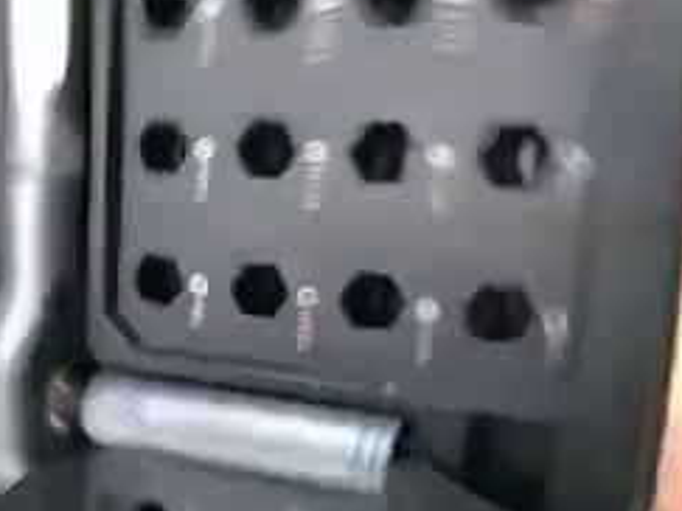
viewer distance to pixel (181, 273): 12.9cm
camera depth of pixel (442, 369): 11.6cm
pixel (200, 68) z distance from camera: 12.4cm
depth at pixel (9, 46): 13.0cm
distance pixel (9, 46) to pixel (411, 240): 6.5cm
Euclidean distance pixel (181, 273) to pixel (77, 206): 1.9cm
sensor-to-pixel (411, 240) distance: 11.7cm
